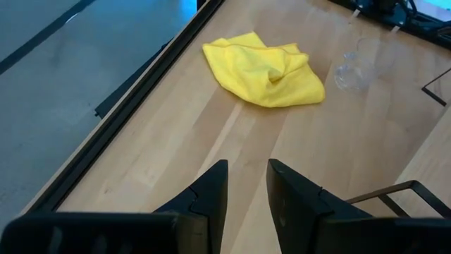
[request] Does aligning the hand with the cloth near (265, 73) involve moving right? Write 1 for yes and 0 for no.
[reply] 1
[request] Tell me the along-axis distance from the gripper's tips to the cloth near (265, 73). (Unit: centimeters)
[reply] ~30.4 centimeters
